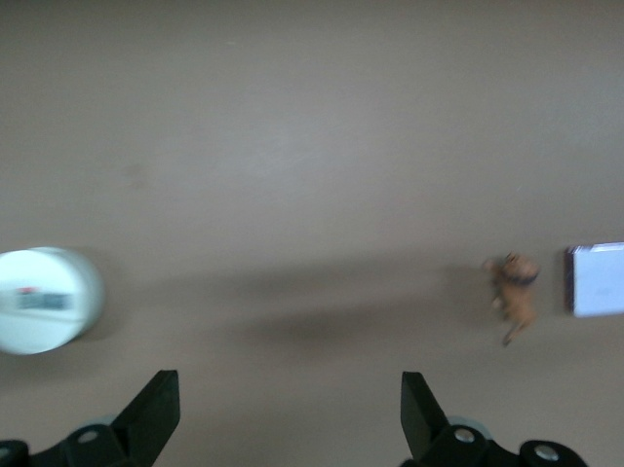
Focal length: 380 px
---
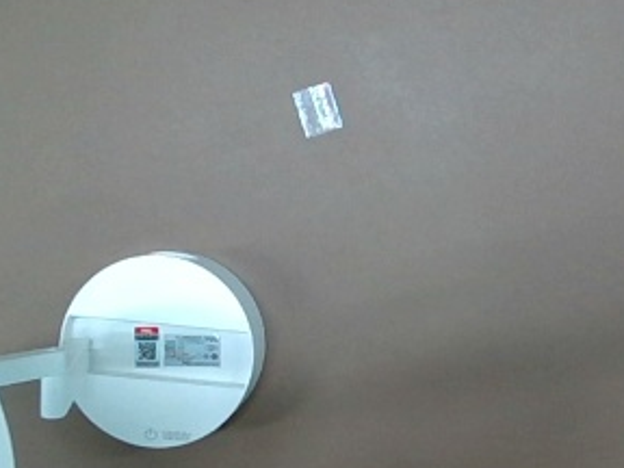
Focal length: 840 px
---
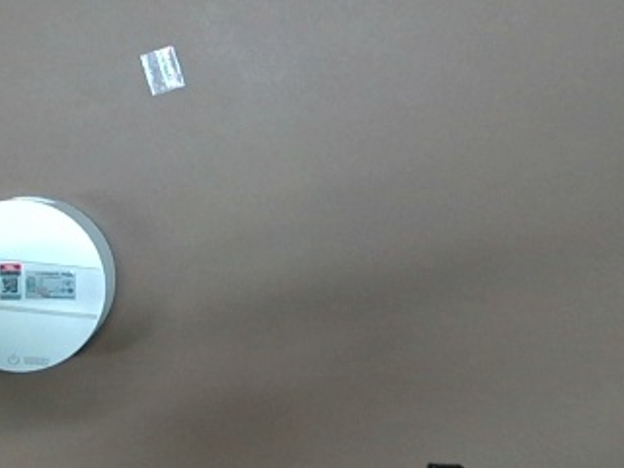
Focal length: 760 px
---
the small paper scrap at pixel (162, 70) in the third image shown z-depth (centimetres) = 52
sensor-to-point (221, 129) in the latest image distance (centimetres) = 53
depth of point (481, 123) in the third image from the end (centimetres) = 46
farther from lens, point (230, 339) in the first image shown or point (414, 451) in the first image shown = point (230, 339) in the first image shown
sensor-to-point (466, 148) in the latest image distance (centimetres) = 54
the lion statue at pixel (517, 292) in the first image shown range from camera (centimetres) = 43
